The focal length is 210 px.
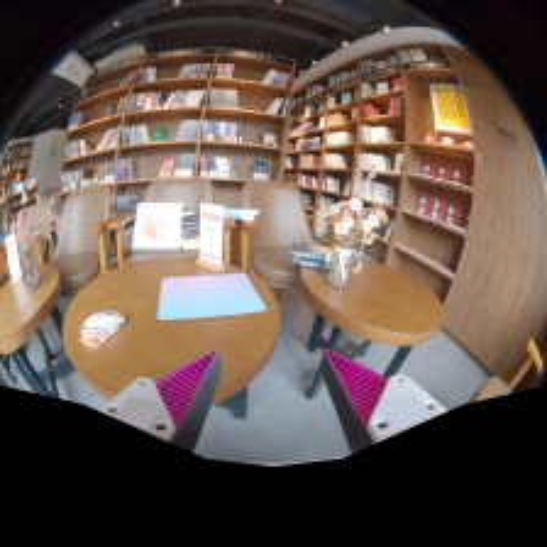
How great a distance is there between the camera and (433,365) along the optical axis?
1030mm

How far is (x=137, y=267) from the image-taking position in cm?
62.4

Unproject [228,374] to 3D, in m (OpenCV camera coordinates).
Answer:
(-0.076, 0.171, 0.324)

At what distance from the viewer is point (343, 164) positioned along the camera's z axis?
102.20 inches

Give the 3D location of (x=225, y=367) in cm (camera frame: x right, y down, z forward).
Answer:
(-8.3, 16.4, 33.8)

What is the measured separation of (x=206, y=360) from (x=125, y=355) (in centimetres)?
30.1

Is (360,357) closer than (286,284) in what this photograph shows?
No

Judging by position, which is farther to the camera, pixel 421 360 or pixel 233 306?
pixel 421 360

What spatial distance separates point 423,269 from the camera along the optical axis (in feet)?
5.911

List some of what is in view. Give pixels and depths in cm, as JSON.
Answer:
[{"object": "white sign", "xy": [159, 228], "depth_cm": 105.4}, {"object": "round wooden table", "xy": [172, 347], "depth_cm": 35.4}, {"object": "light blue rectangular mat", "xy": [211, 296], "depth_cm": 53.3}]

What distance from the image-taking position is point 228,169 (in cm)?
189.3

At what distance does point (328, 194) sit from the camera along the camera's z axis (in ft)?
10.821

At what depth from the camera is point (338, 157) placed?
2.627 meters

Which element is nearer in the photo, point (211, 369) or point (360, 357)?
point (211, 369)

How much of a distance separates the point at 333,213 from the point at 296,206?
0.894m

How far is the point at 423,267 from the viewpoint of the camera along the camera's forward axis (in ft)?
5.905

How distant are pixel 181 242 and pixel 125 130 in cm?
151.6

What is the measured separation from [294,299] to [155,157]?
200.9 centimetres
